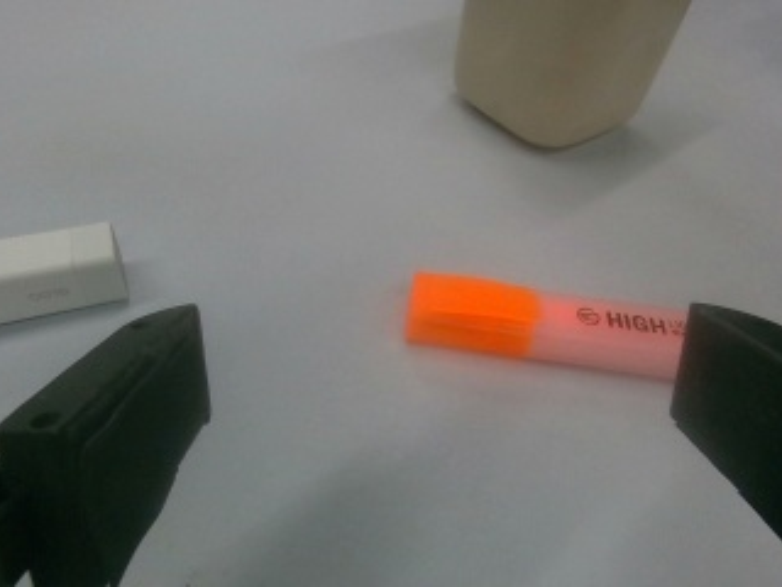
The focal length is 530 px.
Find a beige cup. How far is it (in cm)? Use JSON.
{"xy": [558, 57], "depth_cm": 22.1}
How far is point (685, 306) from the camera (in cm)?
19.9
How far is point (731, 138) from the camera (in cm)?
29.0
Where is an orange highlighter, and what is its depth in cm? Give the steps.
Location: (477, 314)
Edge pixels: (541, 359), (551, 293)
Size in pixels = sqrt((551 - 541)**2 + (359 - 293)**2) = 67 px
Real size ~ 2.2 cm
Depth = focal length * real size / size in pixels = 530 * 2.2 / 67 = 17.4 cm
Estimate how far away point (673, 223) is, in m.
0.232
